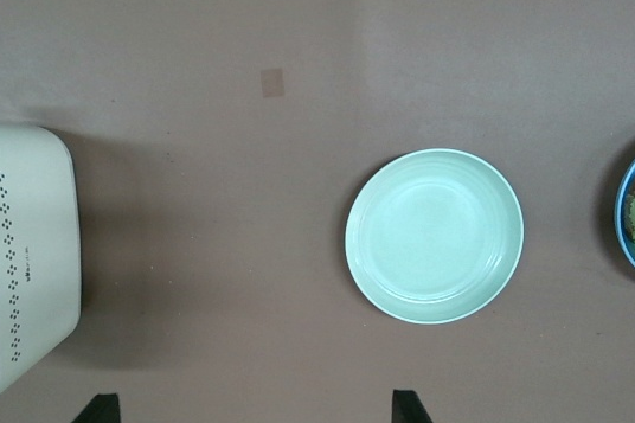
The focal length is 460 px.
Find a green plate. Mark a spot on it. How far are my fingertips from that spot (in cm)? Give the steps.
Where the fingertips would meet: pixel (259, 402), depth ≈ 16.4 cm
Green plate: pixel (435, 223), depth ≈ 52.0 cm
Ahead = object depth - fingertip depth = 52.0 - 16.4 = 35.6 cm
Right of the fingertips ≈ 17.7 cm
Down from the fingertips ≈ -6.9 cm
Straight-line distance = √(ahead² + right² + down²) = √(35.6² + 17.7² + (-6.9)²) = 40.4 cm
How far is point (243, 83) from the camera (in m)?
0.499
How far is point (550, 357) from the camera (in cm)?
55.8
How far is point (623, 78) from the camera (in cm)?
50.0
